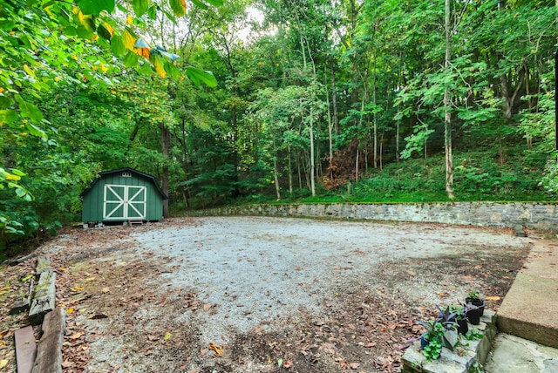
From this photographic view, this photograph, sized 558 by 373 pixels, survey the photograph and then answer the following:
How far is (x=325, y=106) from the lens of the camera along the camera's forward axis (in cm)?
1201

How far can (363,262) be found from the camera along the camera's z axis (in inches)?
146

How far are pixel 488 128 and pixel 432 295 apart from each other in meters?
10.1

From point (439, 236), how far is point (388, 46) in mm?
9811

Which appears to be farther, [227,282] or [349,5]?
[349,5]

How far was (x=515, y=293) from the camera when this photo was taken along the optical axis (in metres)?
2.38

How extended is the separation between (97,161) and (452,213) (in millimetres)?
13685

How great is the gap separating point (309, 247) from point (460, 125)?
12.0 meters

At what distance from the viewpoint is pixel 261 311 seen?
2.37m

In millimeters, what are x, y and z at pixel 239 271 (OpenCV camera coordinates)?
(-581, 1245, 3439)

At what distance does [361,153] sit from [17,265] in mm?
12363

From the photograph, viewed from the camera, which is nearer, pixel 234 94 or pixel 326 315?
pixel 326 315

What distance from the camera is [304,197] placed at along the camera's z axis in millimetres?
12781

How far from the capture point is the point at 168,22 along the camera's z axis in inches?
518

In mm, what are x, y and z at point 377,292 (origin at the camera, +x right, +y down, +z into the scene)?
(1121, 1211, 2684)

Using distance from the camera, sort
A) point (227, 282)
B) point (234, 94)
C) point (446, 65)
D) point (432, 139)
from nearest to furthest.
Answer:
point (227, 282)
point (446, 65)
point (432, 139)
point (234, 94)

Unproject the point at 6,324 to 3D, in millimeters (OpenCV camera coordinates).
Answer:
(-2647, 1343, 2281)

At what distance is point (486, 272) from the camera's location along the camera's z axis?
3.19m

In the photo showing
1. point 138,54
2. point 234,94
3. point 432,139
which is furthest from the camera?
point 234,94

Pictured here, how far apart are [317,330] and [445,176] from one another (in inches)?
352

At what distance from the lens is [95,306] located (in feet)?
8.32

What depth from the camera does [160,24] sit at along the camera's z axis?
449 inches

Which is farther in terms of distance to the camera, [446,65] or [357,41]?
[357,41]
